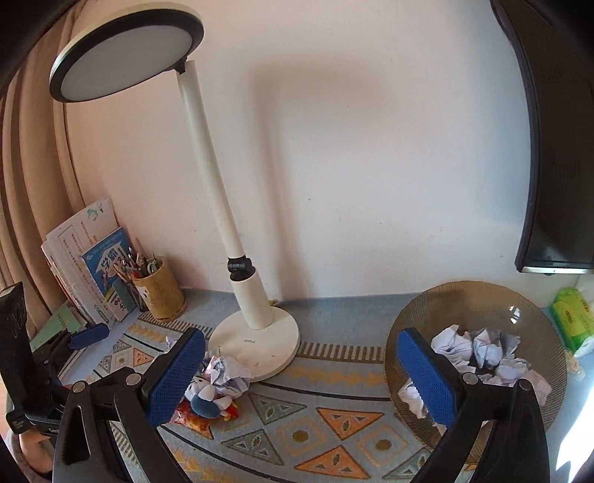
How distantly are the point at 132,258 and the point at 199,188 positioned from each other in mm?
298

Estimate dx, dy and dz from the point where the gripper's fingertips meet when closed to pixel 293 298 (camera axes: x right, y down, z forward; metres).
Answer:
(-0.008, 0.028, 0.273)

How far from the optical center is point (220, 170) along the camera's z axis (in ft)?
1.02

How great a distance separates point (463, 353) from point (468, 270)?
128 millimetres

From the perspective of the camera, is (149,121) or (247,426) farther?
(149,121)

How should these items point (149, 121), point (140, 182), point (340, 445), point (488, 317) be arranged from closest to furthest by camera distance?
point (340, 445), point (488, 317), point (149, 121), point (140, 182)

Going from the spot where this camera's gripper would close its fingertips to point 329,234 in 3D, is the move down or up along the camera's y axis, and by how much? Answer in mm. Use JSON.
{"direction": "up", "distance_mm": 74}

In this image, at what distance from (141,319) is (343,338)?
463 millimetres

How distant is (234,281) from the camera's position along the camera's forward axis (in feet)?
1.03

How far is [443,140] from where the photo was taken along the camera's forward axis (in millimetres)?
204

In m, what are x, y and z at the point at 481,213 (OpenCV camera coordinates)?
(0.245, -0.064, 0.228)

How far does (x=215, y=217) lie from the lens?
272 millimetres

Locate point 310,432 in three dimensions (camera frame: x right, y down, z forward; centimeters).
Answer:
(1.5, 19.5, 21.0)

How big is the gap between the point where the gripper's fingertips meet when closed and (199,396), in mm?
169

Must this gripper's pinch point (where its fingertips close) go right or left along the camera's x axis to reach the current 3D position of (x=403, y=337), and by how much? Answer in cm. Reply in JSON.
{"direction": "right", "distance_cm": 5.0}

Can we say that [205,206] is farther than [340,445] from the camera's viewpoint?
Yes

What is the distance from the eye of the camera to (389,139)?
228mm

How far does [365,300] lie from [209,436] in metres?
0.31

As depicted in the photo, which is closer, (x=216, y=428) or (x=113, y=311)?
(x=216, y=428)

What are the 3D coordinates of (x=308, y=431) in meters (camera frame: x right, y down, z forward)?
(0.013, 0.194, 0.212)

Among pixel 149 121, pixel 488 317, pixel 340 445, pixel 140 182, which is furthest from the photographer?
pixel 140 182

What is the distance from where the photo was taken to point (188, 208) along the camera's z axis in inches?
14.49

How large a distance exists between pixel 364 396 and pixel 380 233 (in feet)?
0.70

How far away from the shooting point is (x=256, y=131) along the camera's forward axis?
10.54 inches

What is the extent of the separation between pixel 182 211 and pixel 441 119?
0.43 meters

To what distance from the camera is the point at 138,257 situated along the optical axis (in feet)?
1.47

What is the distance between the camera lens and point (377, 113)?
21.5 cm
